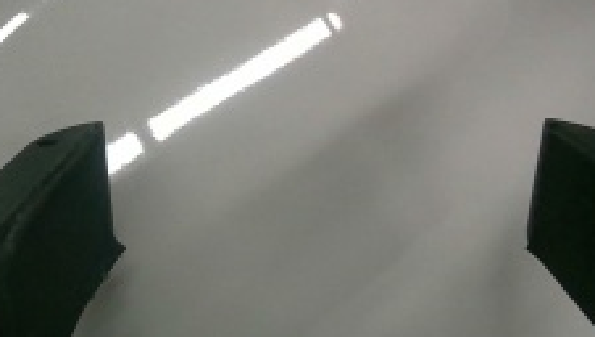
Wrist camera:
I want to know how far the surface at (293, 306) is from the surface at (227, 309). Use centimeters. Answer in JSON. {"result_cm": 1.4}
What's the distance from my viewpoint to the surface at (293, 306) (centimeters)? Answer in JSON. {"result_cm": 12.7}
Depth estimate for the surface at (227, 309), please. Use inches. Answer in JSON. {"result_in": 4.9}
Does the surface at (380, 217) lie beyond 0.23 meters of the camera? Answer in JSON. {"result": false}
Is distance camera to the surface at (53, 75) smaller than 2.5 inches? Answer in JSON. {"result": false}
